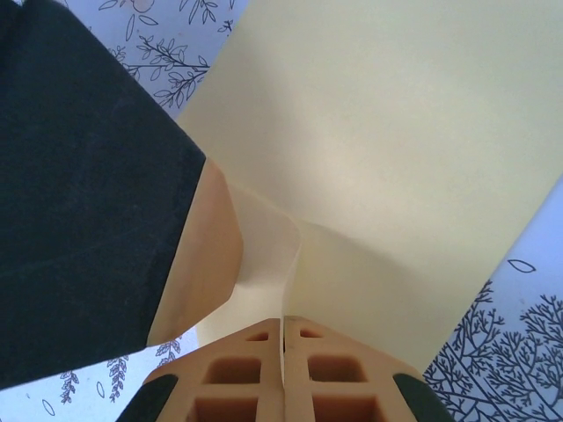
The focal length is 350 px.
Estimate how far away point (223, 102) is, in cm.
10.8
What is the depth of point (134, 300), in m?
0.057
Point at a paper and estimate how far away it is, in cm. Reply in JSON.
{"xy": [398, 125], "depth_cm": 9.3}
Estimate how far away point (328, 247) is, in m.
0.095
